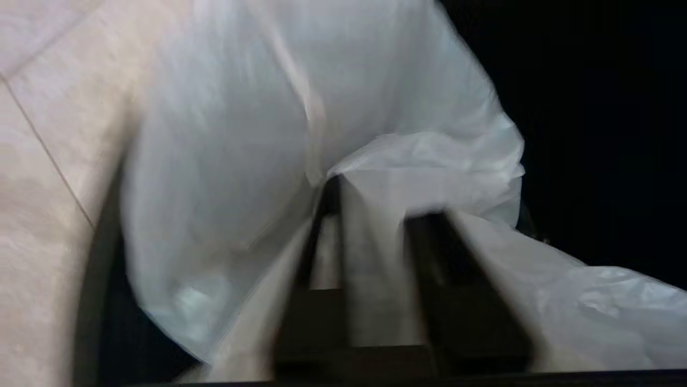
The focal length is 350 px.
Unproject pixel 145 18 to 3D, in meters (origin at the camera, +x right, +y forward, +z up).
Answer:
(-0.265, 0.469, 0.239)

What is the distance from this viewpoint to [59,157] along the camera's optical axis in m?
0.465

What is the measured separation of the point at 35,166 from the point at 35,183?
0.074 ft

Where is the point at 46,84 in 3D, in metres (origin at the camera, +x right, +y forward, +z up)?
(-0.404, 0.478, 0.153)

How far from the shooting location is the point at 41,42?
0.485 meters

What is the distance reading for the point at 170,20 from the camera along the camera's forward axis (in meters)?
0.463

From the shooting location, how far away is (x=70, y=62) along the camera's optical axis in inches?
18.77

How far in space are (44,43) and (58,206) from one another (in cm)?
22.8

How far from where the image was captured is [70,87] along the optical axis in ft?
1.553

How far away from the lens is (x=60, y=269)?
1.467 ft

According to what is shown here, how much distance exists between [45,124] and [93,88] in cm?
8.2

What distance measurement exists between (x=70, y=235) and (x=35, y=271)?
6.4 cm

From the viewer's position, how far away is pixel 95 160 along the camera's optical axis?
18.03 inches

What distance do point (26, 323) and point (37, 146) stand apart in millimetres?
230

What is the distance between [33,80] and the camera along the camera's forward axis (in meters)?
0.480

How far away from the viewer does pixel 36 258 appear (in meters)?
0.453

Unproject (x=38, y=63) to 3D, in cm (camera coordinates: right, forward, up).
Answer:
(-41.7, 48.2, 18.4)

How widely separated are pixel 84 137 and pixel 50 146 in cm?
5.0
